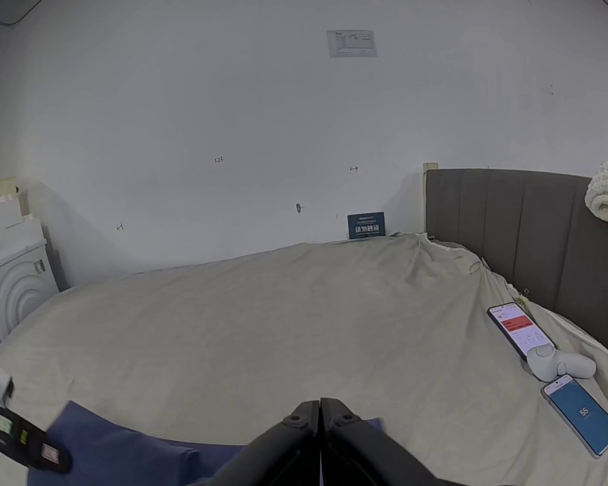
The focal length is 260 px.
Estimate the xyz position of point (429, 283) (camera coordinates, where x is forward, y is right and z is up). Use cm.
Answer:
(62.3, 32.4, -9.8)

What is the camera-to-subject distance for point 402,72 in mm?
1067

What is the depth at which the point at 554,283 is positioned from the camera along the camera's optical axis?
1.224 feet

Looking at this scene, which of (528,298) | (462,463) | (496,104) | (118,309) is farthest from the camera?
(496,104)

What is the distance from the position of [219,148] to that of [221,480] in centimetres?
129.0

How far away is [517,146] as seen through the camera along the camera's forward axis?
1115 millimetres

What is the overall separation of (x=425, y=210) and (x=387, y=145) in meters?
0.350

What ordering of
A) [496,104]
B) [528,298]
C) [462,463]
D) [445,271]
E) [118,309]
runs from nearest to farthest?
1. [462,463]
2. [528,298]
3. [445,271]
4. [118,309]
5. [496,104]

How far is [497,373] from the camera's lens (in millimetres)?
302

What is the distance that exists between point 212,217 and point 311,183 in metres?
0.498

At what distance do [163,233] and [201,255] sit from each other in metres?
0.241

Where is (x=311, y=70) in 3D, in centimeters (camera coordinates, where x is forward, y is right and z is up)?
(108.2, 2.1, 81.3)

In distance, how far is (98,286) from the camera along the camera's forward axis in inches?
43.13

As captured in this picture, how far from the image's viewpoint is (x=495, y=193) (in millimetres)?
592

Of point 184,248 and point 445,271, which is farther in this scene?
point 184,248

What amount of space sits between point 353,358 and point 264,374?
0.157 m

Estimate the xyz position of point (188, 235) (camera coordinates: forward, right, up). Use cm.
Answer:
(126.1, -57.8, 5.2)

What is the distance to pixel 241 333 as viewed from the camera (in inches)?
21.18

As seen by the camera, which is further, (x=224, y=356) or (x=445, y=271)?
(x=445, y=271)

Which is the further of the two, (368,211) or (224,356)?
(368,211)

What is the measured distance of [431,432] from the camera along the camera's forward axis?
24.2cm

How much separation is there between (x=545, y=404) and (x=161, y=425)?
1.915ft

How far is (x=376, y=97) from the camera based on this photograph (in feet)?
3.630
